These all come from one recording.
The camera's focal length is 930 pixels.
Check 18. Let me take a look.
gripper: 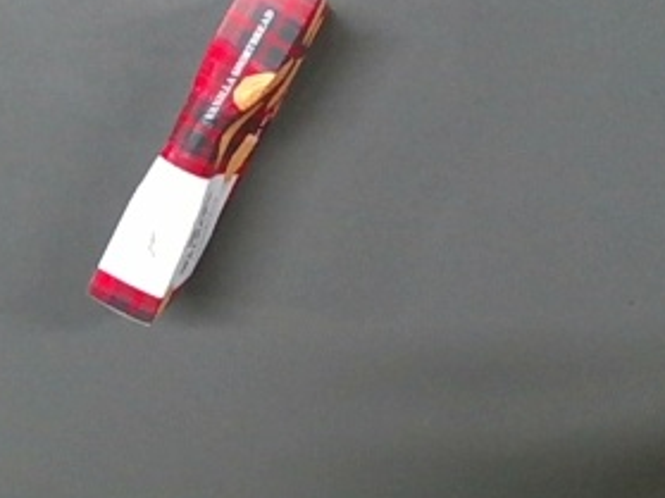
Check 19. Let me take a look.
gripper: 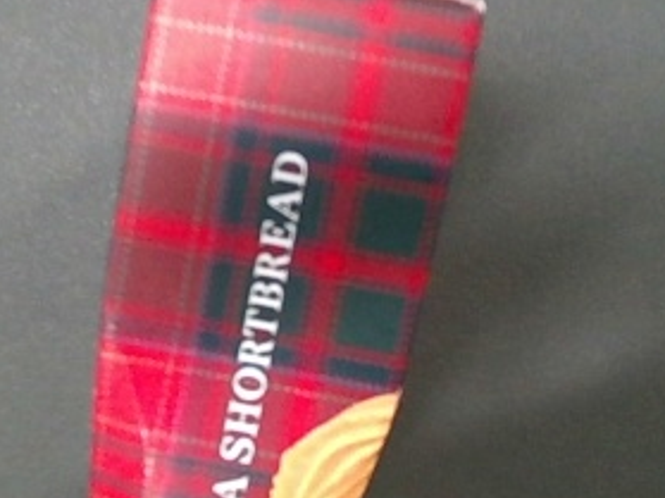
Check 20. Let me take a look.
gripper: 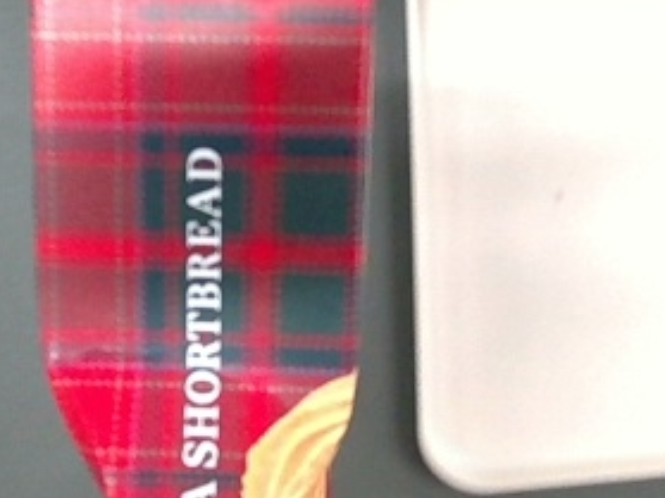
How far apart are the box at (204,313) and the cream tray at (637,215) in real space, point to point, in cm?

36.1

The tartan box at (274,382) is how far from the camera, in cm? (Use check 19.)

12.3

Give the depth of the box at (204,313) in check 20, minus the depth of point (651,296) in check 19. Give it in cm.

-10.3

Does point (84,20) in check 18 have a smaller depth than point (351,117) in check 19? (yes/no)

No

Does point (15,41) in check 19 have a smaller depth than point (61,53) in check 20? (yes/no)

No

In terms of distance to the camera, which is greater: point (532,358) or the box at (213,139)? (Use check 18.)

point (532,358)

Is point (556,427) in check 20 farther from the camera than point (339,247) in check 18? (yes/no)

No

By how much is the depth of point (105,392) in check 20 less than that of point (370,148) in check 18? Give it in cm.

48.8

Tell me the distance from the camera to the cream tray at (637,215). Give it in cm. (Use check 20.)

43.5

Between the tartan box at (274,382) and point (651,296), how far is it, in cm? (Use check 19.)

12.0

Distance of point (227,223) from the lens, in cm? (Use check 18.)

60.5

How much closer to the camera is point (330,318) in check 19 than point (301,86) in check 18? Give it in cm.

47.1

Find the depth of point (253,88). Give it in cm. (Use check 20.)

10.6

